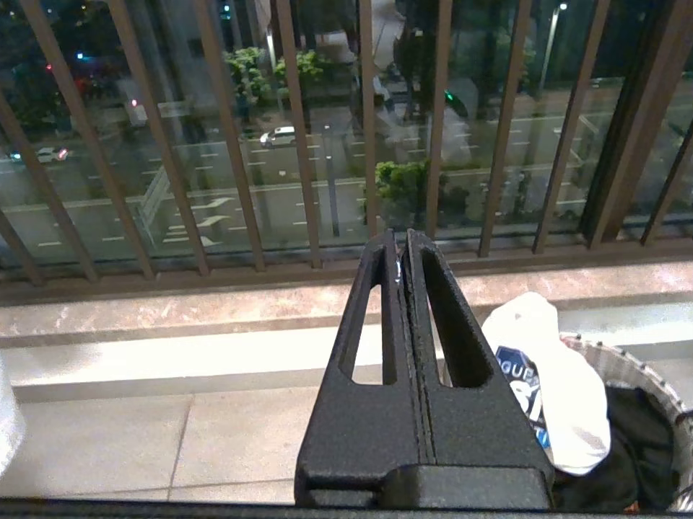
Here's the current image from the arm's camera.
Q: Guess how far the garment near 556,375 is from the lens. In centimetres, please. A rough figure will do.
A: Roughly 70 centimeters from the viewpoint.
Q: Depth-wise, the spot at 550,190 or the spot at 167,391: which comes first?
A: The closer one is the spot at 550,190.
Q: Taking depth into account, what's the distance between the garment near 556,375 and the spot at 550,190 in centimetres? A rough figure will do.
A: approx 44 centimeters
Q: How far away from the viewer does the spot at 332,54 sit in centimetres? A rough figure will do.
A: That's 79 centimeters.
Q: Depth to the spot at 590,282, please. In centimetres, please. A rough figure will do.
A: It's roughly 107 centimeters from the lens.
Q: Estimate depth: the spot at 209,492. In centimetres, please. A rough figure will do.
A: Close to 103 centimeters.
